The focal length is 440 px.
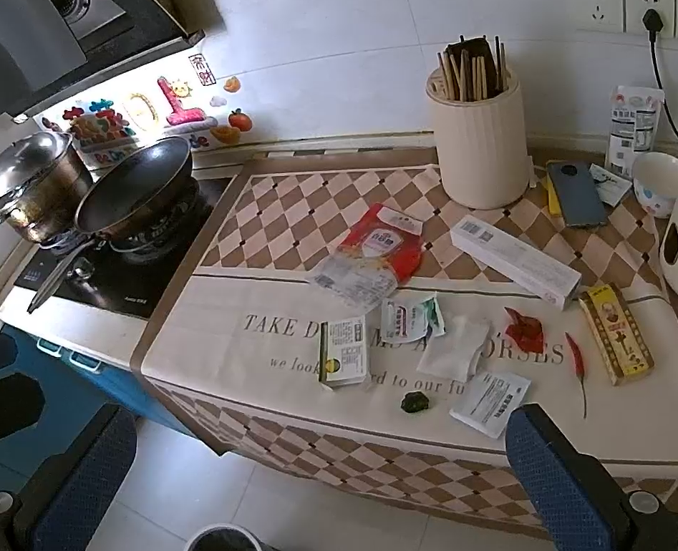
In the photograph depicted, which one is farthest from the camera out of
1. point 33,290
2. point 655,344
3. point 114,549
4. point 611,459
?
point 114,549

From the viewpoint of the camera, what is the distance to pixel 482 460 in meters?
0.476

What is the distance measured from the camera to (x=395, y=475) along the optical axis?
24.33 inches

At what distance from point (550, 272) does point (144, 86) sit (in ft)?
3.172

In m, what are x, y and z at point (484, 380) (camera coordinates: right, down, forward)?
(0.181, 0.130, 0.521)

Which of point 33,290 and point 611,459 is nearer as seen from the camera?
point 611,459

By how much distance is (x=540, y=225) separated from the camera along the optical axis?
25.66 inches

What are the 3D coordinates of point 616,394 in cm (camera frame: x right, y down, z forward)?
(33.8, 14.3, 44.8)

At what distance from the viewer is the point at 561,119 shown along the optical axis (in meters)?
0.686

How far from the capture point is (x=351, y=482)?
72.6cm

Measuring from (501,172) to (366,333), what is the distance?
33.0cm

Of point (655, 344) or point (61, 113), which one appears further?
point (61, 113)

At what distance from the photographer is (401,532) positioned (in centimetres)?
109.2

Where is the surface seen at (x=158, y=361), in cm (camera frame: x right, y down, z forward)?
(-31.0, 14.9, 71.1)

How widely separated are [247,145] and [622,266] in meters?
0.832

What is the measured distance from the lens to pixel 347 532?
1135 millimetres

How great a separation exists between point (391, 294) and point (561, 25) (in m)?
0.509

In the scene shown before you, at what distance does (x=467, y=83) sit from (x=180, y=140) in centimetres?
63.6

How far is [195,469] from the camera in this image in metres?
1.397

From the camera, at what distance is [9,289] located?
3.580 feet

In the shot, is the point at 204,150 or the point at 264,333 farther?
the point at 204,150

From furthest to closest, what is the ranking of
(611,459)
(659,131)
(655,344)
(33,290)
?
(33,290)
(659,131)
(655,344)
(611,459)

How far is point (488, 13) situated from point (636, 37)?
0.815 ft
